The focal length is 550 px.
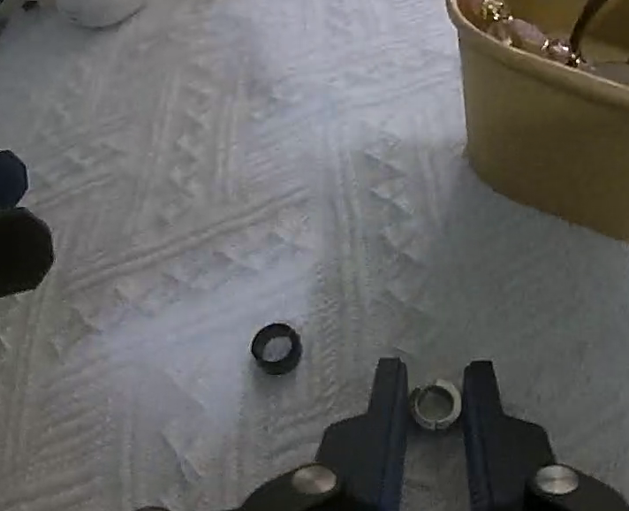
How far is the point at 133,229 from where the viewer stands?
17.6 centimetres

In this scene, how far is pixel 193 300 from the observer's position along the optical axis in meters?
0.16

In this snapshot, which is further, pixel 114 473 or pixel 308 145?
pixel 308 145

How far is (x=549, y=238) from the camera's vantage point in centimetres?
14.8

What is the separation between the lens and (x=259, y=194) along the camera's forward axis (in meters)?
0.18

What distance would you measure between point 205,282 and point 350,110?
0.08 meters

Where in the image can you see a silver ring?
(434, 404)

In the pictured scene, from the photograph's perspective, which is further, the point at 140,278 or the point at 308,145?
the point at 308,145

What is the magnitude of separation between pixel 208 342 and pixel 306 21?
0.16 m

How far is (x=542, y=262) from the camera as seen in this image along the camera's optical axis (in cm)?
14.4

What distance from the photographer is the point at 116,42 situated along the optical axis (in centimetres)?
25.8

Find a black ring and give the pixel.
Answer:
(277, 349)

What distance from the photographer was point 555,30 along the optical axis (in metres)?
0.20

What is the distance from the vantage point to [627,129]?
11.1 cm

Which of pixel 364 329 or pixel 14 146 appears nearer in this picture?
pixel 364 329

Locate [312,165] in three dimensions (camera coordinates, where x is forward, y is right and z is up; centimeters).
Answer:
(18.1, -0.1, 3.0)

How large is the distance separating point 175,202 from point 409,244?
0.08 m

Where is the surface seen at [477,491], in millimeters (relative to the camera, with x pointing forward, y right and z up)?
(81, 25, -40)

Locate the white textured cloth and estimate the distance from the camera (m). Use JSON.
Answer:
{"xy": [246, 102], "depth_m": 0.208}

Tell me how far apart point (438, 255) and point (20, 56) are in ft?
0.89
